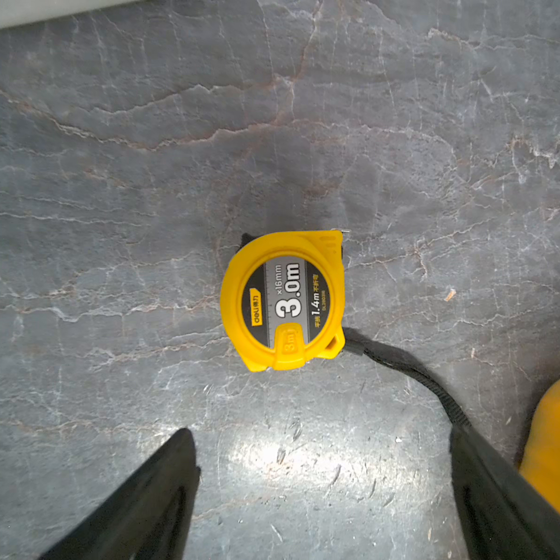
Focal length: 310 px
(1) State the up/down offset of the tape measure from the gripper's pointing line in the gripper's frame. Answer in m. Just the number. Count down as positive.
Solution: -0.020
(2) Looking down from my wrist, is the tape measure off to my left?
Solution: Yes.
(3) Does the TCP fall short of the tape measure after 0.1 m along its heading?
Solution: No.
